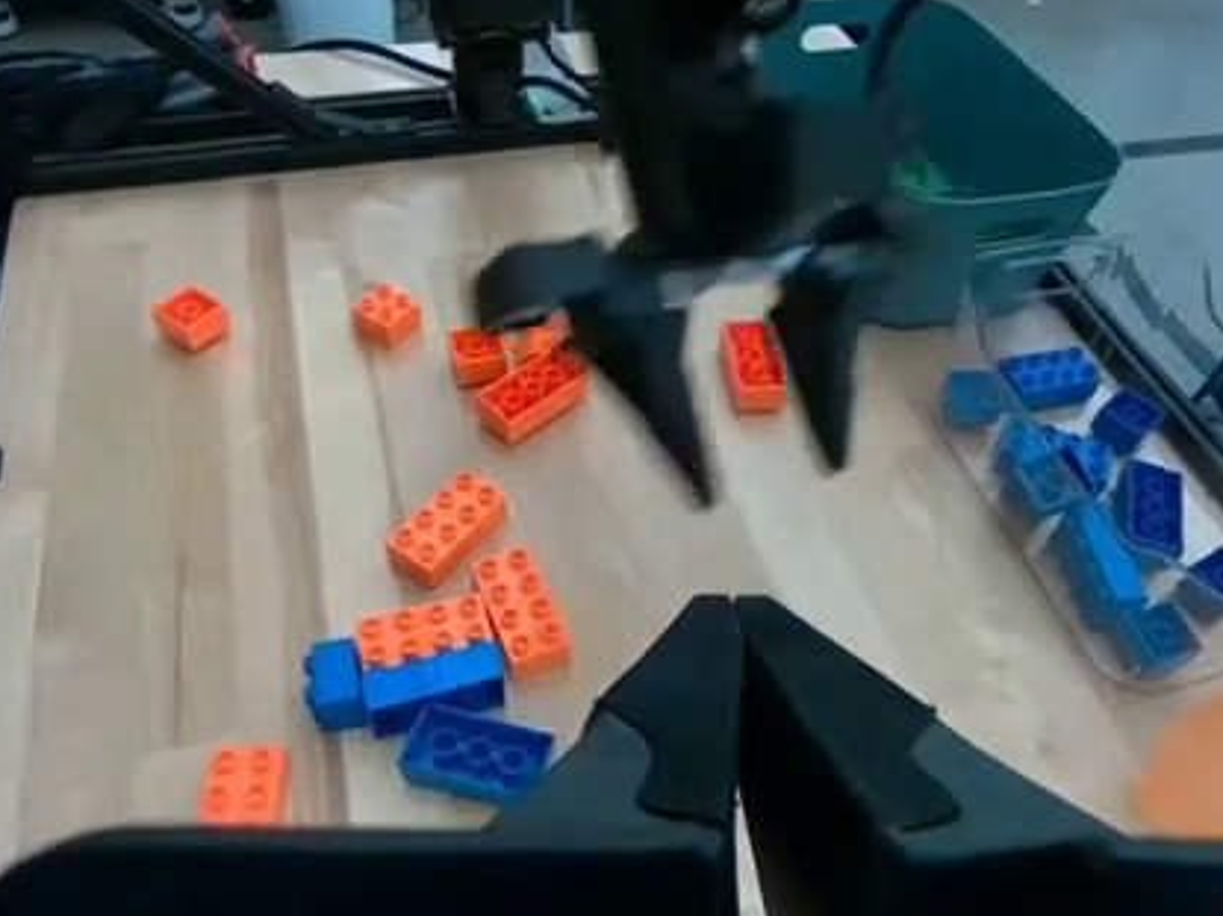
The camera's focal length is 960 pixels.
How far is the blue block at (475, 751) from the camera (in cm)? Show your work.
Actual span ~ 3.6 cm
Edge pixels: (464, 797), (484, 717)
Span in pixels = sqrt((484 - 464)**2 + (797 - 717)**2) = 82 px
Distance from the camera = focal length * actual span / span in pixels = 960 * 3.6 / 82 = 42.1 cm
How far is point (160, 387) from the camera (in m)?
0.585
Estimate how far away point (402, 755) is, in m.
0.430
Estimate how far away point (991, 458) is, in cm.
57.7
